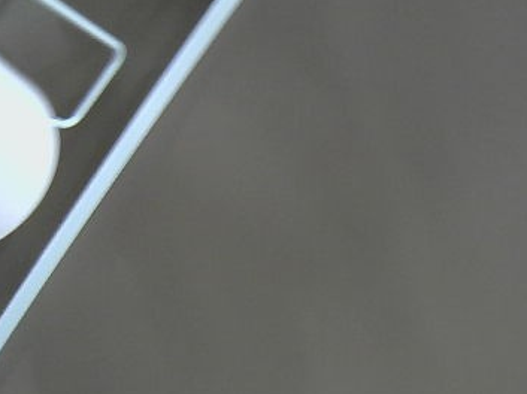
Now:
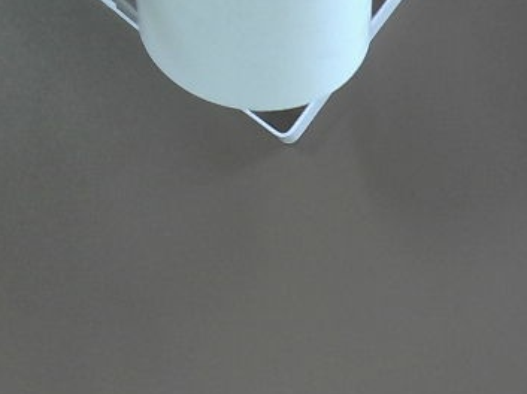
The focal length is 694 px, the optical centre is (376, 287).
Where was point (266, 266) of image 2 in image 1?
out of view
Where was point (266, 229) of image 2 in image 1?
out of view
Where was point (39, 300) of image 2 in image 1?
out of view
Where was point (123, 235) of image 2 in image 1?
out of view
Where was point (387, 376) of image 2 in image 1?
out of view
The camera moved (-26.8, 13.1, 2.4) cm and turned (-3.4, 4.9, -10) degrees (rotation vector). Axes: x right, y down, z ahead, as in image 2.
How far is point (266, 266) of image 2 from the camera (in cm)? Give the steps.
In image 1: out of view, so can't triangulate
Depth ≈ 31.5 cm
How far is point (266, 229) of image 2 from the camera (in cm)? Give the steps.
In image 1: out of view, so can't triangulate
Depth ≈ 31.5 cm
